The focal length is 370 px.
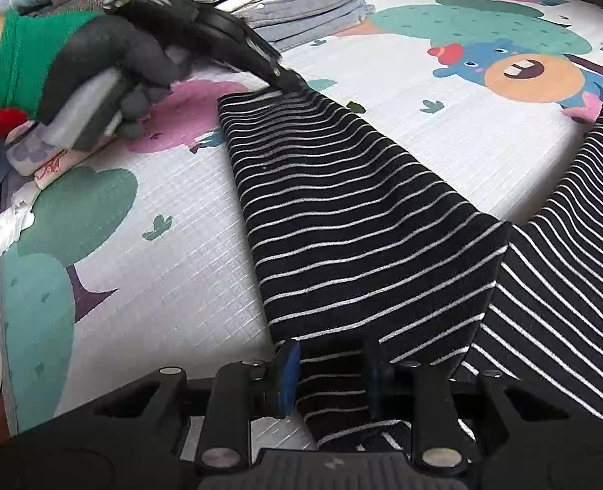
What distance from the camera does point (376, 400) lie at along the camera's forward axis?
0.10 metres

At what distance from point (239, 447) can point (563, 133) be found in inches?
12.55

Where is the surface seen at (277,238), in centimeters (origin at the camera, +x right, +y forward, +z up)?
(-1.3, 21.4, 0.3)

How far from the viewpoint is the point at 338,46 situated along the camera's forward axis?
438mm

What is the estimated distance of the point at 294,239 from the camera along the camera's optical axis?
0.21m

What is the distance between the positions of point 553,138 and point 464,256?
0.17 meters

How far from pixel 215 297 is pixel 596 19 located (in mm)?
840

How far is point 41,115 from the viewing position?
0.633 feet

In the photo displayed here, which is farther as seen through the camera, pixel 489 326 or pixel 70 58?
pixel 70 58

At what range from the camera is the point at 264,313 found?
0.633 ft

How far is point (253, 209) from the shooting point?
0.774ft

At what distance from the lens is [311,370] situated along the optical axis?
14.2 cm

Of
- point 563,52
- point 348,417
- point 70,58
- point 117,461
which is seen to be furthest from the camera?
point 563,52

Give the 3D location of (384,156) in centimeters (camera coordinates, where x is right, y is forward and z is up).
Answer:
(5.3, 23.6, 5.8)

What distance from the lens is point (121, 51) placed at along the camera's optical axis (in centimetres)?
19.2

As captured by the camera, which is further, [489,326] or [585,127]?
[585,127]

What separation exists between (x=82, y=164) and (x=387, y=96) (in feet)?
1.10

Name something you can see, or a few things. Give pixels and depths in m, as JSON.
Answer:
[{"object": "striped garment", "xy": [367, 202], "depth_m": 0.219}]
